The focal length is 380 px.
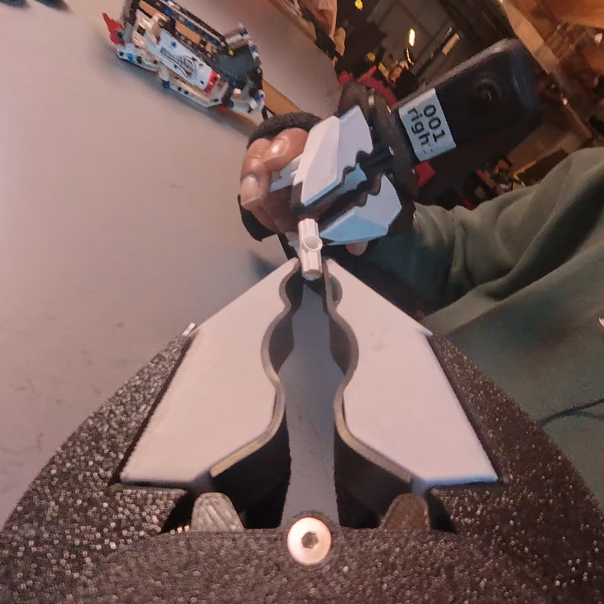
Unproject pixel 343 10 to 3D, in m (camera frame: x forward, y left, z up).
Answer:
(4.095, -0.479, 3.170)

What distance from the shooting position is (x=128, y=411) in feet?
0.255

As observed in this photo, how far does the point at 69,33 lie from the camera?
1.224 feet

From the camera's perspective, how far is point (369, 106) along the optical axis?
0.227 meters

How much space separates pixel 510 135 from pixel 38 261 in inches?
47.53

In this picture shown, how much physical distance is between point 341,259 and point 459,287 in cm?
16.0

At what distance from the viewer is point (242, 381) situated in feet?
0.275

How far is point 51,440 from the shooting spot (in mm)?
150

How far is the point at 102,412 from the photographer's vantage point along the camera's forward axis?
0.079m

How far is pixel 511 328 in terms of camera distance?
0.288 metres

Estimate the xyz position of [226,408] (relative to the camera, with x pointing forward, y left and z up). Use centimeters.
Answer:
(7.7, 1.5, -2.2)

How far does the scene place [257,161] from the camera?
20.0 cm

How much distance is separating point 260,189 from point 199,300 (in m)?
0.088

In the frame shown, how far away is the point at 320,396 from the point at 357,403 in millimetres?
186

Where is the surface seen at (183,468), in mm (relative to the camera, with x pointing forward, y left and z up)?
(66, 20, -29)

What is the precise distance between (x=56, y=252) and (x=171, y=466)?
185 mm

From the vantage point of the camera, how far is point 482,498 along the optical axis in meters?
0.060
